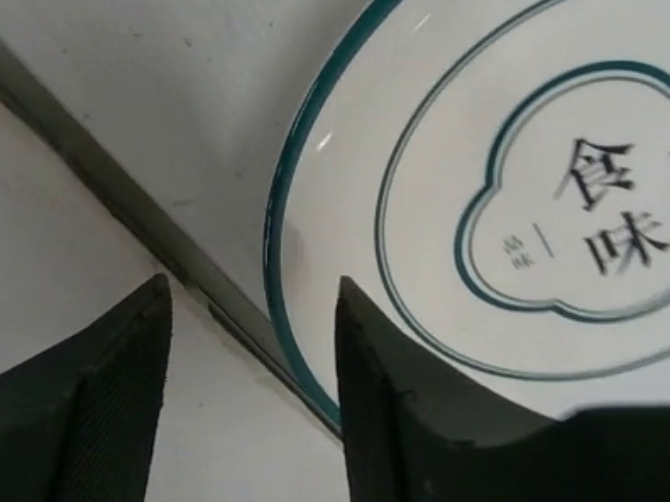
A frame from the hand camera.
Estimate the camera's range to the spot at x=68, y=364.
9.2cm or so.
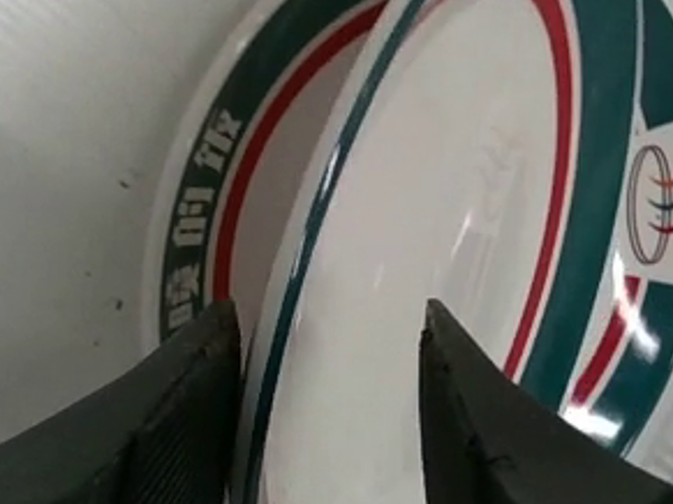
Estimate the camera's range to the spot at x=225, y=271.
21.8cm or so.
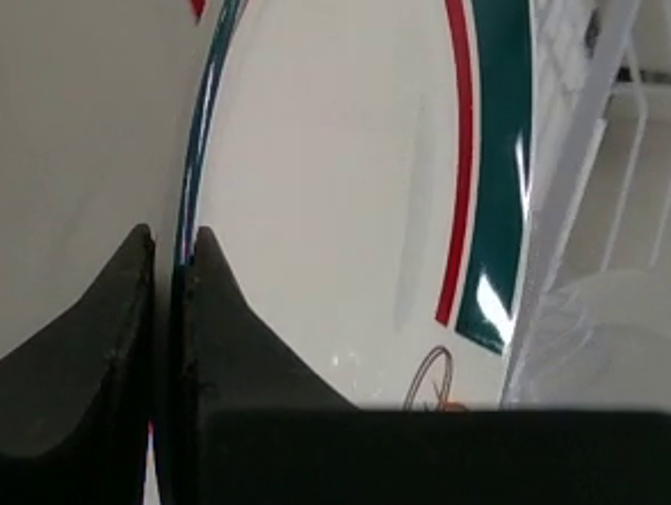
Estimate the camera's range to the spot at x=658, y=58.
77.8cm or so.
